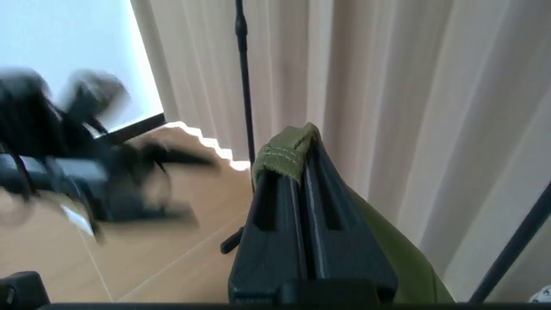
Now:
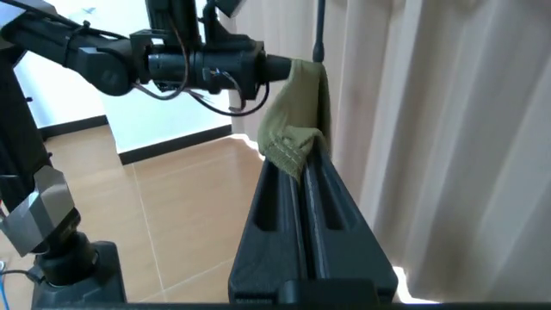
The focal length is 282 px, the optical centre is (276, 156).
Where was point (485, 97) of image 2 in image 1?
[403, 58]
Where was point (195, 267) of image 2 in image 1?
[148, 270]
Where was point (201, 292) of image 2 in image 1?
[158, 294]
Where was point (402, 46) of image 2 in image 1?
[323, 14]
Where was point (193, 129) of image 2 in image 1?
[120, 124]
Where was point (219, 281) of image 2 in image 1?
[176, 279]
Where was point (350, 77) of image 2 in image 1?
[278, 49]
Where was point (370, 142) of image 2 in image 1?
[306, 114]
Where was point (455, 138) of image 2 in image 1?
[381, 100]
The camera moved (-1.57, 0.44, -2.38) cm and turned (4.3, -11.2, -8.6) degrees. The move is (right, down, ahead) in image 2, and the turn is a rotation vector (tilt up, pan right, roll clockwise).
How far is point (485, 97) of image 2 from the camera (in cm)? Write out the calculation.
Same point in image 1: (403, 58)
Lens distortion: small
With the camera's turn undone = (403, 58) rotated by (-4.3, 11.2, 8.6) degrees = (486, 97)
Disparity in x = 486 - 485 = 1 px, too small to triangulate
Estimated depth ~ 61.5 cm
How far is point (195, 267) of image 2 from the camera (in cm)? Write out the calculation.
Same point in image 1: (148, 270)
Lens distortion: small
With the camera's turn undone = (148, 270) rotated by (-4.3, 11.2, 8.6) degrees = (191, 270)
Disparity in x = 191 - 195 = -4 px, too small to triangulate
Estimated depth ~ 119.8 cm
